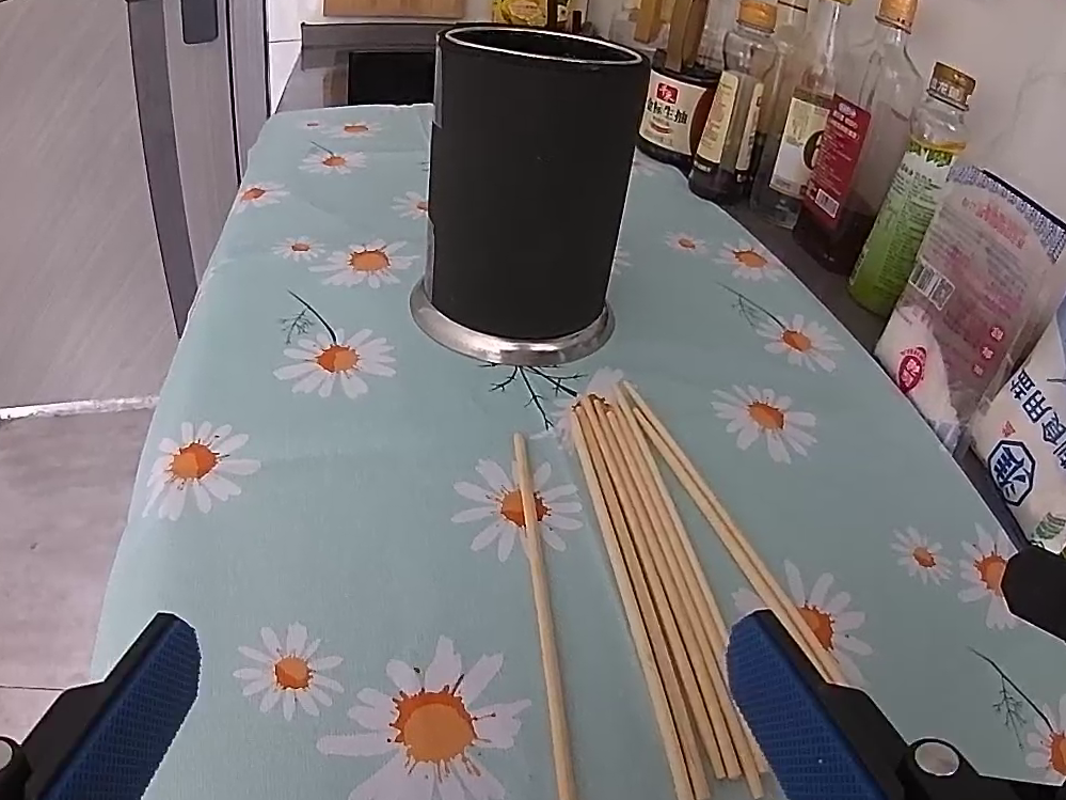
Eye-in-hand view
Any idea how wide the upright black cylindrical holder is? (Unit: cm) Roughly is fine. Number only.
10
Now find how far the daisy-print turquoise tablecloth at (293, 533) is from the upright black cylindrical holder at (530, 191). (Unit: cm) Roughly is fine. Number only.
19
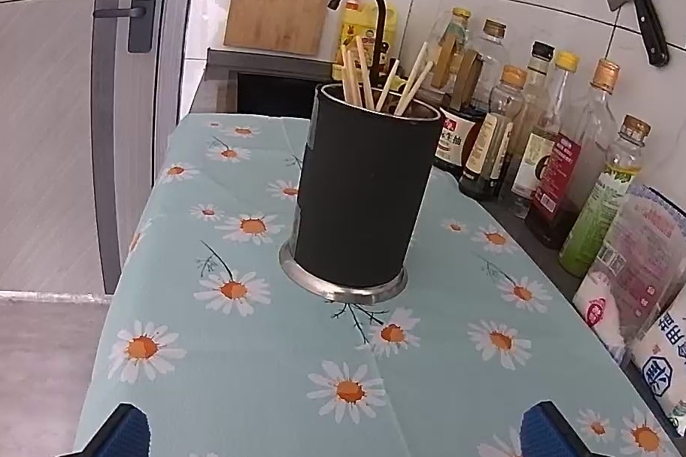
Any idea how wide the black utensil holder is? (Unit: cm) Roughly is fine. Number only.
10
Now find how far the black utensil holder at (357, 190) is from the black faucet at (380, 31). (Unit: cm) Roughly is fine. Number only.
87
